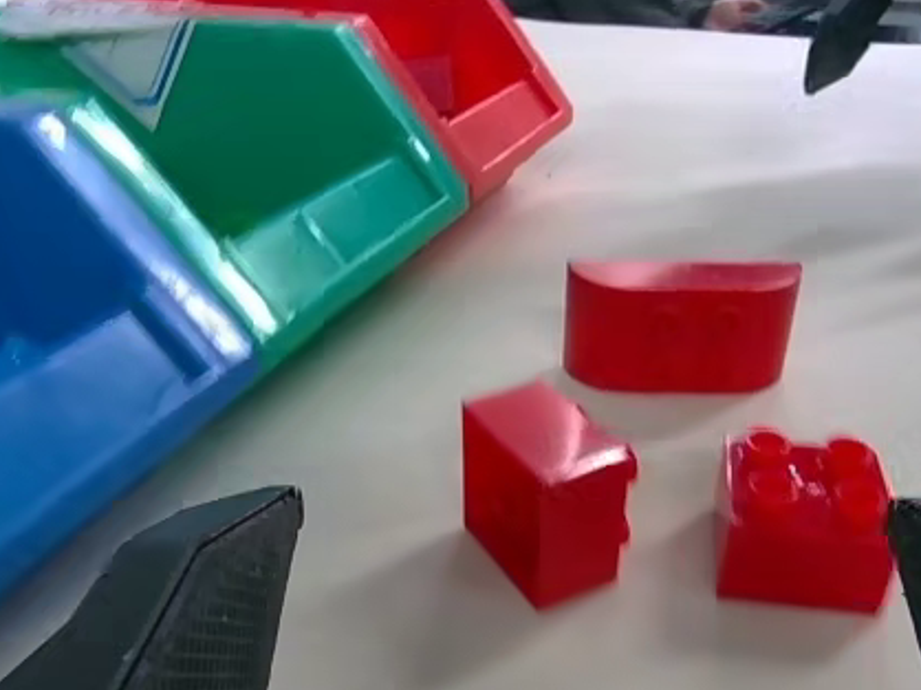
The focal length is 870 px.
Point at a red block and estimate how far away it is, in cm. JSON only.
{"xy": [547, 481], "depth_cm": 15.4}
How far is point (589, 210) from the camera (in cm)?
35.7
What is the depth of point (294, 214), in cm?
22.7
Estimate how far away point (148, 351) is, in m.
0.173
